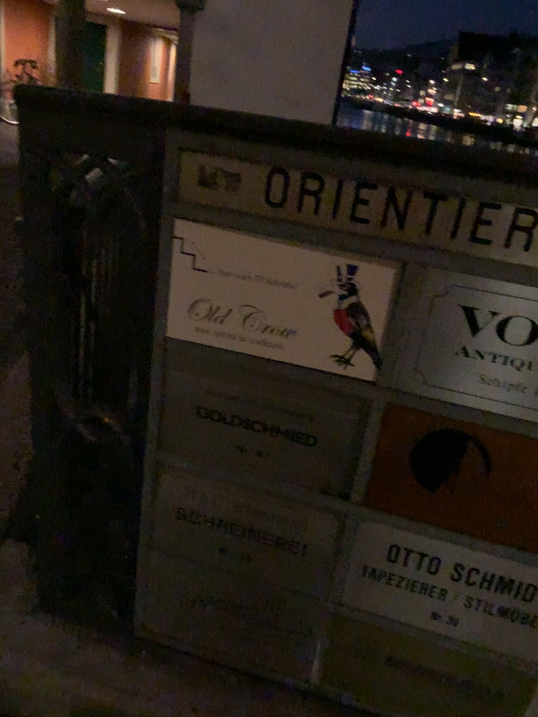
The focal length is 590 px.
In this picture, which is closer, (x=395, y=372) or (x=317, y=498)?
(x=395, y=372)

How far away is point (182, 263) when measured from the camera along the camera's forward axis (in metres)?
0.86

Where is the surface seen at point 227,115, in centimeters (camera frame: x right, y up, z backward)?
(-5, 31, -78)

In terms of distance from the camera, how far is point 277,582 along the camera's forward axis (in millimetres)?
1020

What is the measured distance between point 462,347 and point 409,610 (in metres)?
0.46

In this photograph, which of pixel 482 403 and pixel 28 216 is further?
pixel 28 216

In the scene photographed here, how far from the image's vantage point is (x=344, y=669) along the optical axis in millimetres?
1043

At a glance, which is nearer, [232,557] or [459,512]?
[459,512]

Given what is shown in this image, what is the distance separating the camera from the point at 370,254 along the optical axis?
2.58 feet

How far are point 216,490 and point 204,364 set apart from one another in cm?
23

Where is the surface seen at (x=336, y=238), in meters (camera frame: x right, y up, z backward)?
(0.09, 0.15, -0.79)

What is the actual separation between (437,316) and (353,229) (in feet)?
0.52

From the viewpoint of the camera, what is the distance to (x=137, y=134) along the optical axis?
83 cm

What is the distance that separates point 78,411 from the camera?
3.58 feet

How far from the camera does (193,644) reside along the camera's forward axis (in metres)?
1.13

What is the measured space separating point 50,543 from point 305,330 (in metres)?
0.78

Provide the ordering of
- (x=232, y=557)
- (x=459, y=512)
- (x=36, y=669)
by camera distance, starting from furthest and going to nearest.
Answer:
(x=36, y=669), (x=232, y=557), (x=459, y=512)

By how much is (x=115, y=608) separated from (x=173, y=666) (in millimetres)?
354

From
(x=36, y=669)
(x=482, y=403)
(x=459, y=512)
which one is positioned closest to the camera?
(x=482, y=403)

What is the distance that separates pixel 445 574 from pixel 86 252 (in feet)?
4.23

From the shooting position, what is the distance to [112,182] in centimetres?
92

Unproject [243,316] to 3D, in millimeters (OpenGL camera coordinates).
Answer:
(-35, 50, -862)

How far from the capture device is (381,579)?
958 mm
